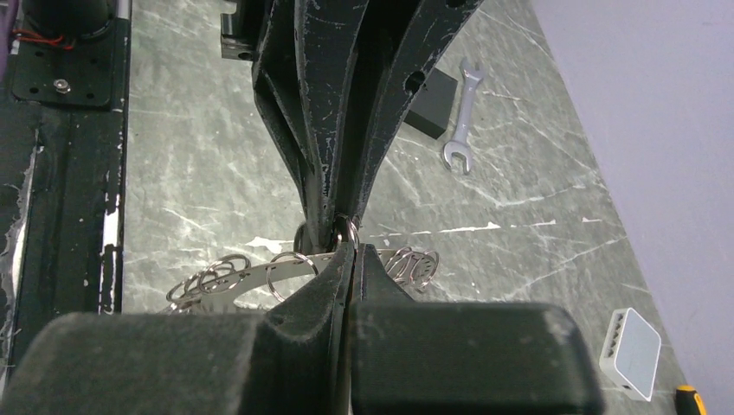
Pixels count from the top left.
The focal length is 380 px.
Q1. For alignment with the silver spanner at (457,146), what lateral step should the arm take?
[A] left 5 inches [B] right 5 inches
A1. B

Q2. Depth estimate for the silver spanner at (457,146), please.
[A] 10 inches [B] 21 inches
A2. B

